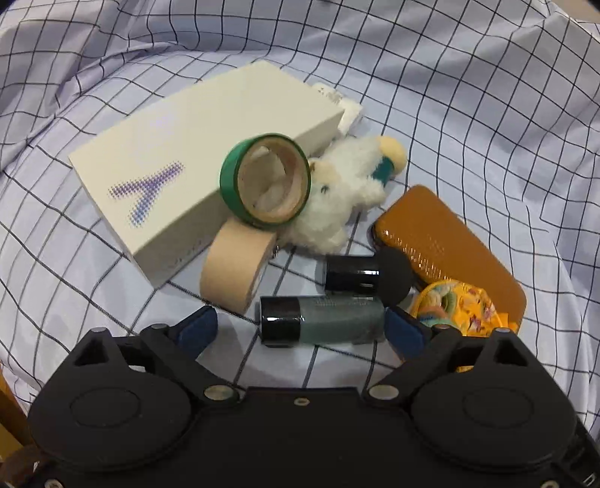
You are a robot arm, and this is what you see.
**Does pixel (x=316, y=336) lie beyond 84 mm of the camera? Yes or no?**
Yes

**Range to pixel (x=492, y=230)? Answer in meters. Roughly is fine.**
Approx. 0.24 m

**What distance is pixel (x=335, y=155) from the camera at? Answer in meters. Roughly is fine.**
Approx. 0.19 m

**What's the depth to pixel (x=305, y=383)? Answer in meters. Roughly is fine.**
Approx. 0.14 m

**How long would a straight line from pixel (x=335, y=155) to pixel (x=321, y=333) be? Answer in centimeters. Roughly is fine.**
Approx. 12 cm

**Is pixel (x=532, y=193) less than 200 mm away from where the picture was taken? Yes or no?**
No

